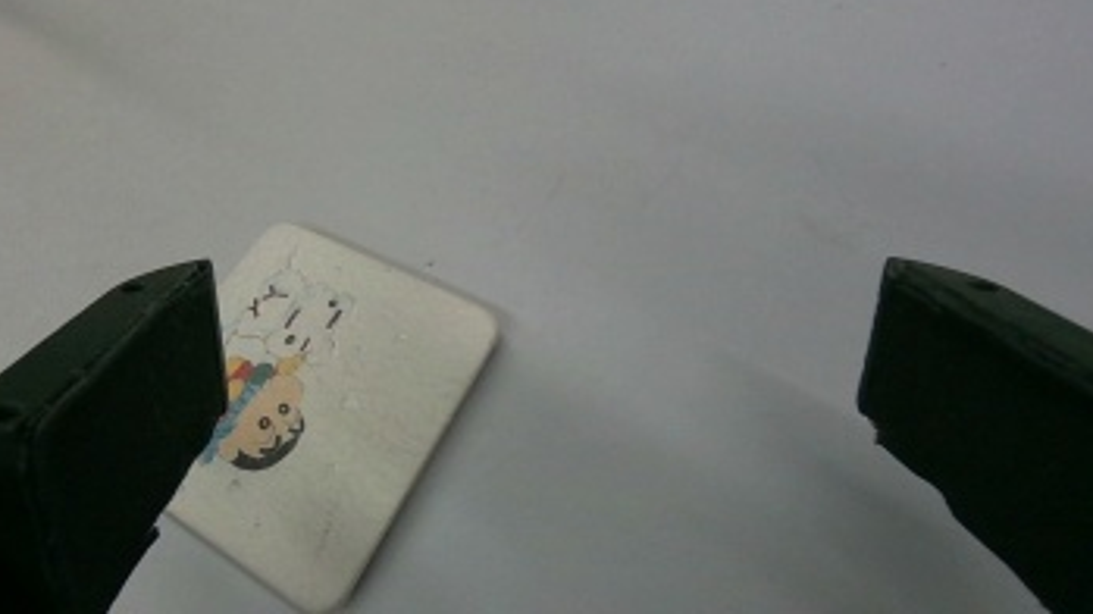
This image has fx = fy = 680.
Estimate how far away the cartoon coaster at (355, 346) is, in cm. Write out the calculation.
Physical size ≈ 5.9 cm
Edges: (221, 550), (386, 266)
Size in the image = √((386 - 221)² + (550 - 266)²) = 328 px
Distance = focal length × physical size / size in the image = 680 × 5.9 / 328 = 12.2 cm
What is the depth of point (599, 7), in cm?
17.9
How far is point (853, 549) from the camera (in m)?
0.103
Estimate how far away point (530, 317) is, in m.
0.132
